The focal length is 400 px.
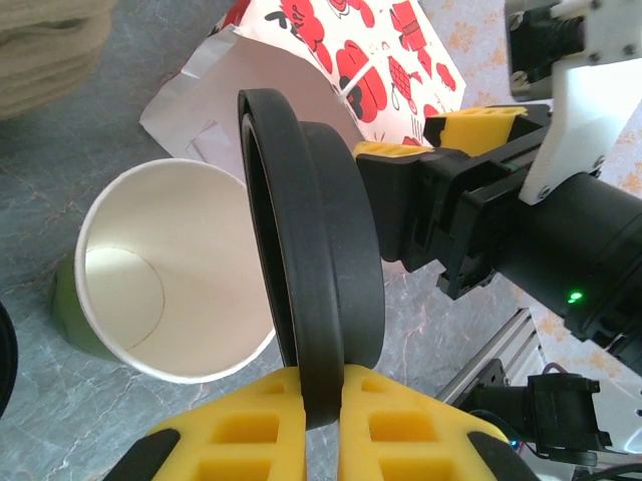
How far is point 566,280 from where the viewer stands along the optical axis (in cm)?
15.2

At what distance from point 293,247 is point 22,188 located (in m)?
0.212

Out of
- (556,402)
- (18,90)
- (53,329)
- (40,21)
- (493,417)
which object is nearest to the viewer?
(40,21)

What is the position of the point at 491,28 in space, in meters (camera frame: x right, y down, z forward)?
(0.319, -0.389, 0.713)

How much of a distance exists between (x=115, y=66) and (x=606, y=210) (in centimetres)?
29.3

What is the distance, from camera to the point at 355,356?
0.287ft

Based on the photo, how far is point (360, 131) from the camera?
26.9cm

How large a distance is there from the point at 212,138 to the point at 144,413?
0.174 metres

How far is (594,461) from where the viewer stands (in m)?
0.387

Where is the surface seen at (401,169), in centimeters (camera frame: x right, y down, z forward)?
(3.6, -3.0, 16.7)

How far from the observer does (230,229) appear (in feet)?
0.590

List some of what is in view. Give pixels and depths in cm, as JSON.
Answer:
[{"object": "black lid", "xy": [321, 271], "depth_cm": 6.9}]

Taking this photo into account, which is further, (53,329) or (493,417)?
(493,417)

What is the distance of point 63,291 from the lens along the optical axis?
183 mm

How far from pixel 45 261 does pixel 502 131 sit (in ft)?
0.838

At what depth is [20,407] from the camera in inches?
7.44

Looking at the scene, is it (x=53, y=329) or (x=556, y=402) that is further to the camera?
(x=556, y=402)

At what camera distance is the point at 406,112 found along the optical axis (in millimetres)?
320
